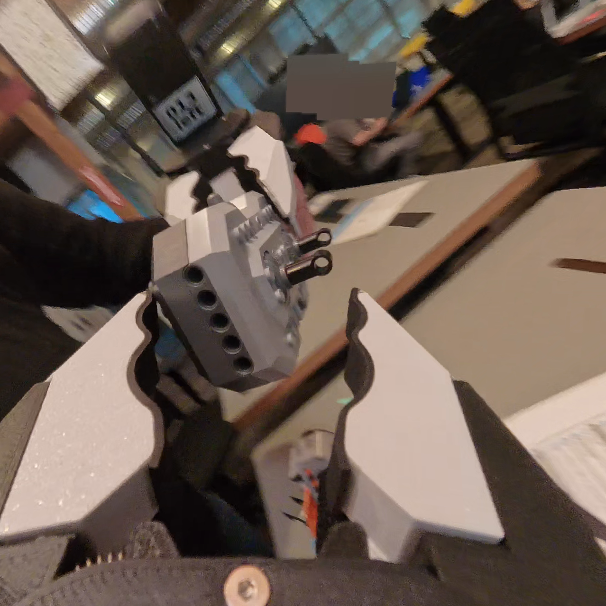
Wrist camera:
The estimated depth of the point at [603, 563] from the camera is 6 cm.
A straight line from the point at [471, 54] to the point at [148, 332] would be 189 cm long.
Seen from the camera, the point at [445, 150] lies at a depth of 404 cm.
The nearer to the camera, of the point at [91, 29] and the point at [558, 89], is the point at [558, 89].
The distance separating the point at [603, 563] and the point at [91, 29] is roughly 391 cm.
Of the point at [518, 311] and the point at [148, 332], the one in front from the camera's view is the point at [148, 332].
